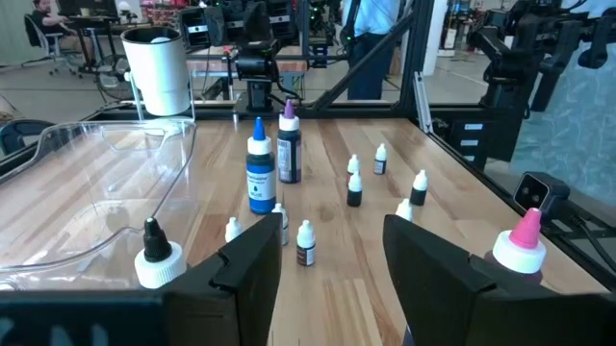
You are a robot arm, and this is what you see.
Compared with the jaws, is the blue bottle located at <260, 158> on the left or the right?
Answer:
left
Compared with the jaws, is the purple-tipped bottle located at <290, 135> on the left or the right?
Answer:
left
how much further does the gripper need to advance to be level with the blue bottle located at <260, 158>
I need it in centimetres. A rough figure will do. Digits only.
Answer:
25
Along the approach axis only, how far from the fingertips to the purple-tipped bottle located at <290, 135>, in centimetres? A rough figure will do. Digits only.
Answer:
33
